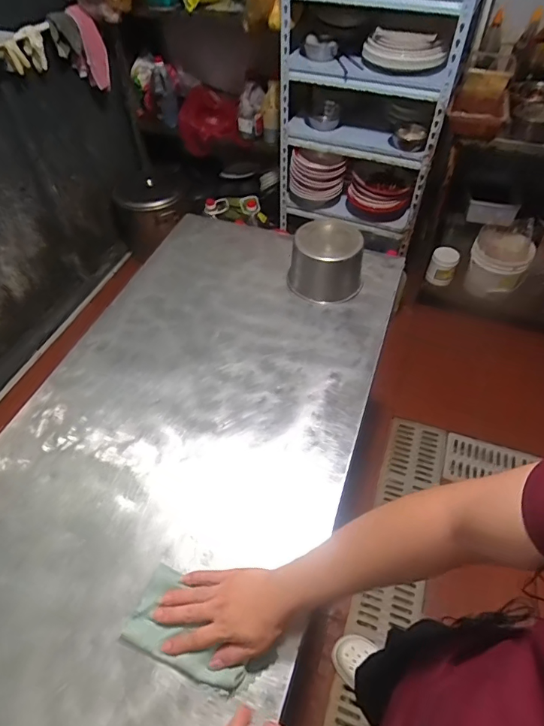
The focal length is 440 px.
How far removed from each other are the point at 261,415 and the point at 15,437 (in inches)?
17.65

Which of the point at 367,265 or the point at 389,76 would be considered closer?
the point at 367,265

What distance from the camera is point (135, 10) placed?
1.985 meters

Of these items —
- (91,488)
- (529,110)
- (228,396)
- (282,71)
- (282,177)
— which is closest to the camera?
(91,488)

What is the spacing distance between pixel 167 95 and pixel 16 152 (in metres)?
0.742

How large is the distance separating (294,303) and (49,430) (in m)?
0.559

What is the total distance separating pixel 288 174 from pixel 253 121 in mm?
299

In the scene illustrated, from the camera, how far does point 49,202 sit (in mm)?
1962

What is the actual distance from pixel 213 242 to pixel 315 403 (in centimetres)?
57.0

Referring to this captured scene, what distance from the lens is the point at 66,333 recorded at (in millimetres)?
2277

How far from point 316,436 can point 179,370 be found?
1.013 feet

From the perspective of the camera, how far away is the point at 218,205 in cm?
225.6

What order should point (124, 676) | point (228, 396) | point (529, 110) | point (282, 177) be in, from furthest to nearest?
point (282, 177) > point (529, 110) > point (228, 396) > point (124, 676)

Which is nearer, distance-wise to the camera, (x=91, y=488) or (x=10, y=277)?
(x=91, y=488)

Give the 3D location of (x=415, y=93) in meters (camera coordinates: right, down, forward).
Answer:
(0.482, -0.902, 1.467)

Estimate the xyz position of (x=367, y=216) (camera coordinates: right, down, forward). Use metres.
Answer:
(0.430, -0.656, 1.967)

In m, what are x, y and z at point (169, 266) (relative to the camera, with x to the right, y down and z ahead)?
(-0.253, -0.239, 1.083)

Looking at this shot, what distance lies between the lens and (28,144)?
1.776 metres

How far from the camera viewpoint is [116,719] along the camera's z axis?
0.525 m

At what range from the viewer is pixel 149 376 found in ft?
2.871

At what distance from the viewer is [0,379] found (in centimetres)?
202.7

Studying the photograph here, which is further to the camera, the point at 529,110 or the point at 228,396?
the point at 529,110

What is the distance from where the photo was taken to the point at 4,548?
663 mm
